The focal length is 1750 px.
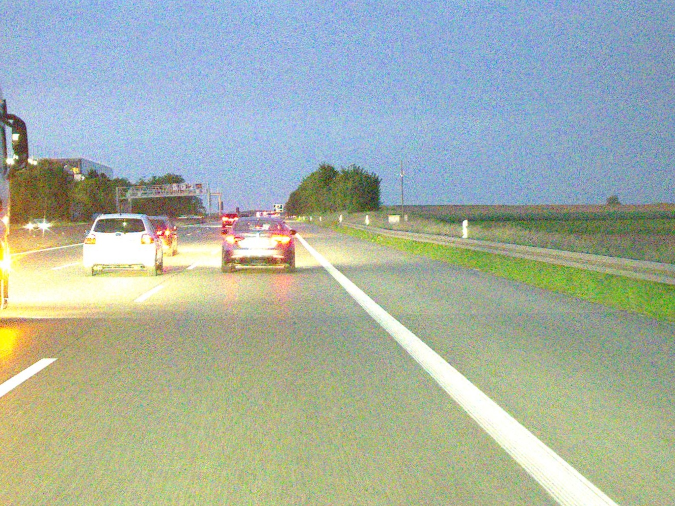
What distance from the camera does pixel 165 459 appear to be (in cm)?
1072

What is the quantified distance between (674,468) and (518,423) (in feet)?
7.36

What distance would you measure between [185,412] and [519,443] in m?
2.95

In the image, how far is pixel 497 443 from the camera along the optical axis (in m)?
11.5

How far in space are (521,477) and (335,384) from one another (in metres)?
5.50

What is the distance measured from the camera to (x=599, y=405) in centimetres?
1388

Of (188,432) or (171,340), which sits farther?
(171,340)

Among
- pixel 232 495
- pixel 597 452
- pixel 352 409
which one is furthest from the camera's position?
pixel 352 409

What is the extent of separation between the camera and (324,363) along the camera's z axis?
17616 millimetres

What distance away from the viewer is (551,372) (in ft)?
54.6

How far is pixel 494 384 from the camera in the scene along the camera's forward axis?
15369mm

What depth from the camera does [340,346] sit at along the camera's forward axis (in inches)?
769

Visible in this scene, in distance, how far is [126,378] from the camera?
15.7 metres

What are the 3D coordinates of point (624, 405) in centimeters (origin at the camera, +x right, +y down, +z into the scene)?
(227, 120, 1386)

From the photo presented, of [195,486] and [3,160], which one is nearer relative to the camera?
[195,486]

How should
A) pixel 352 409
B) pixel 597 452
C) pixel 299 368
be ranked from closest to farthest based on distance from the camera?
pixel 597 452, pixel 352 409, pixel 299 368

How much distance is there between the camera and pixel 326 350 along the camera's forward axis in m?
19.2

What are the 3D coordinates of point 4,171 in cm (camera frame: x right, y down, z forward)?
(-430, -105, 2244)

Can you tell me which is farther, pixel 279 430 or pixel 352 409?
pixel 352 409

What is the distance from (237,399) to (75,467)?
12.8 feet

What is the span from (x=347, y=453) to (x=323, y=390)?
3.91 m

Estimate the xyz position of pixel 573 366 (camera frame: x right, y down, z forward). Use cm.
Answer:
(233, 112, 1734)

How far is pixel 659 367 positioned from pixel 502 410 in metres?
4.23
